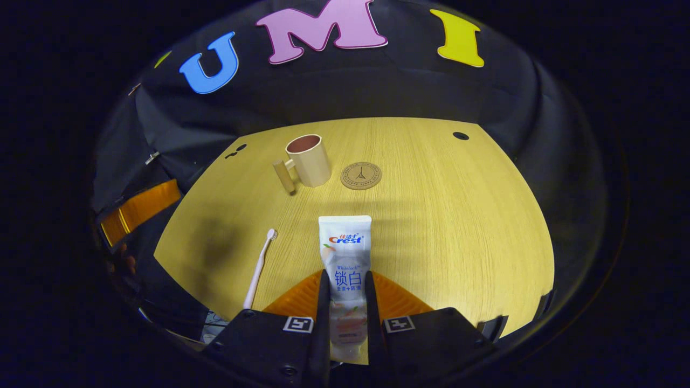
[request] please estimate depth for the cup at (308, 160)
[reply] 33.4 centimeters
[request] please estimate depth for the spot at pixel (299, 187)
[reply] 39.8 centimeters
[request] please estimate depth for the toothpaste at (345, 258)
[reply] 13.2 centimeters
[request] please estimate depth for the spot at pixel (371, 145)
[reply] 48.1 centimeters
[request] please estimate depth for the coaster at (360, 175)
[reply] 39.0 centimeters
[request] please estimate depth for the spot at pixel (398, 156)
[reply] 42.9 centimeters
